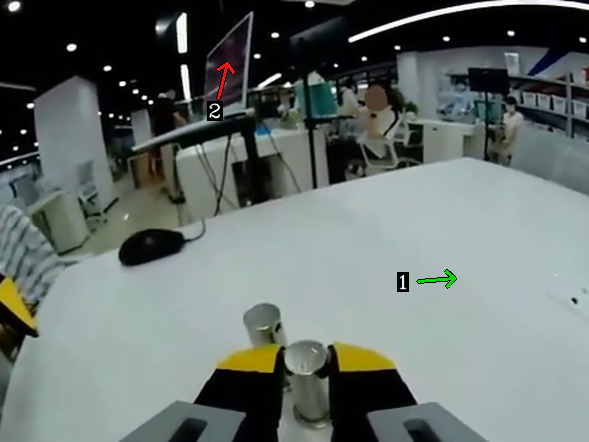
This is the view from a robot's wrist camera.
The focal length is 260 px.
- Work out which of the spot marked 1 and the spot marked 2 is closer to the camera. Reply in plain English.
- The spot marked 1 is nearer.
